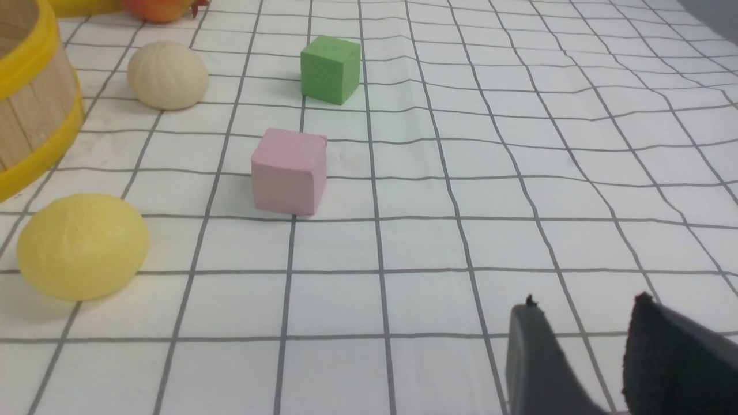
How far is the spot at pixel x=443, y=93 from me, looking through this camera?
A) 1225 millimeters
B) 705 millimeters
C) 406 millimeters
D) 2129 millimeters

C

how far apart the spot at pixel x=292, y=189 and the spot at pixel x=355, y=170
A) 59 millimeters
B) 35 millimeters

A

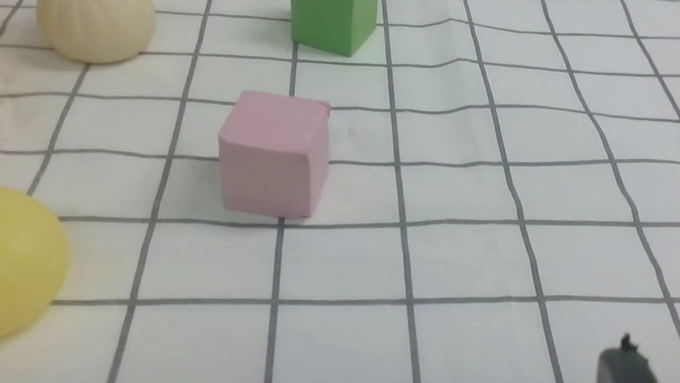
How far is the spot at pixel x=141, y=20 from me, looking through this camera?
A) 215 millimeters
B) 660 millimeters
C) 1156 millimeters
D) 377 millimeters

D

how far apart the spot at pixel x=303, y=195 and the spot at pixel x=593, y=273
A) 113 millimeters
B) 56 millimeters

A

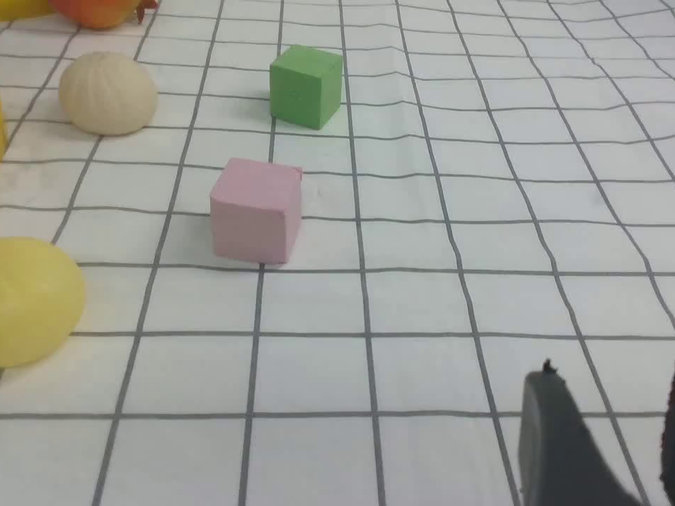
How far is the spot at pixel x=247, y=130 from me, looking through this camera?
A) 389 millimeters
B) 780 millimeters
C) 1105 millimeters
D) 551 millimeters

A

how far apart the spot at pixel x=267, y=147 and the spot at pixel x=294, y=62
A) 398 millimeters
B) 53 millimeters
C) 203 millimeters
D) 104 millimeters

B

